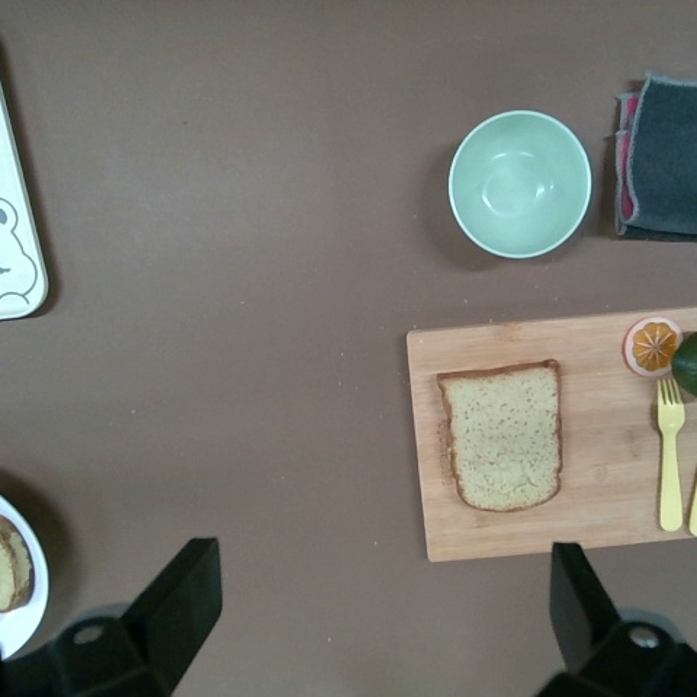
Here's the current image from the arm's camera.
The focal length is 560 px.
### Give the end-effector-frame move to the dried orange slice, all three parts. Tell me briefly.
About 22.4 cm to the right, 2.5 cm up and 36.7 cm forward.

